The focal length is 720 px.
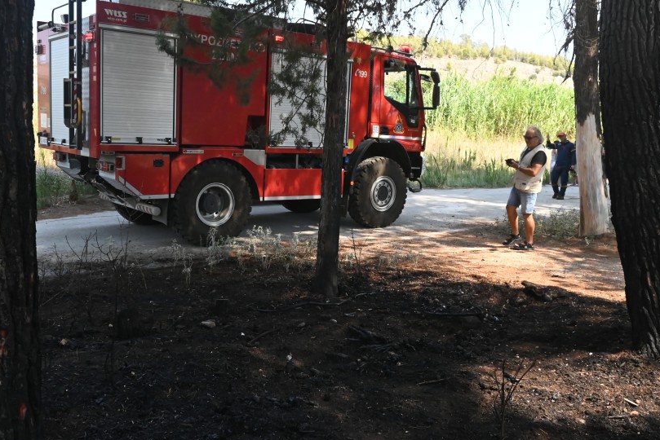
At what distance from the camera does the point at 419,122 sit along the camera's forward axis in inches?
480

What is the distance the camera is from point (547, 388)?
168 inches

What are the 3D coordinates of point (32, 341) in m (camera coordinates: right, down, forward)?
(-0.91, 0.37, 2.22)

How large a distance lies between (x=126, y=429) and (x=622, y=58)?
147 inches

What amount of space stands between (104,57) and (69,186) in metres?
5.57

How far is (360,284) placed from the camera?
6.89 m

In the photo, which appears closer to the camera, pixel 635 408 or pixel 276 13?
pixel 635 408

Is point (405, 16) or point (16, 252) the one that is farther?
point (405, 16)

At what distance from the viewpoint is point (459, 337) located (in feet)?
17.3

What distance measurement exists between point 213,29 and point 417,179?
21.8ft

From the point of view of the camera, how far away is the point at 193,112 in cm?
937

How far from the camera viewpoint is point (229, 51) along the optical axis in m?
7.34

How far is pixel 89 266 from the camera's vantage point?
24.3ft

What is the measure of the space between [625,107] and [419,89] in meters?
7.47

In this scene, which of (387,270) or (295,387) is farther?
(387,270)

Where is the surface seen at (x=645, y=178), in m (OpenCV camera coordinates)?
(2.02, -0.26, 4.62)

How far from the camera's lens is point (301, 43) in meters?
6.90

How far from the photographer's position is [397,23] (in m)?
6.67

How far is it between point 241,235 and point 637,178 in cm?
660

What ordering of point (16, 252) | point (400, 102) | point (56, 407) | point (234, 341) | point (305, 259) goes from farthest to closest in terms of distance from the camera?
1. point (400, 102)
2. point (305, 259)
3. point (234, 341)
4. point (56, 407)
5. point (16, 252)

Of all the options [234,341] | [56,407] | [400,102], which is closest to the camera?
[56,407]

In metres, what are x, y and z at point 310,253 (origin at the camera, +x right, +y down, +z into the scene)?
(-0.22, 0.38, 8.24)

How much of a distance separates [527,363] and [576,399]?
571 mm
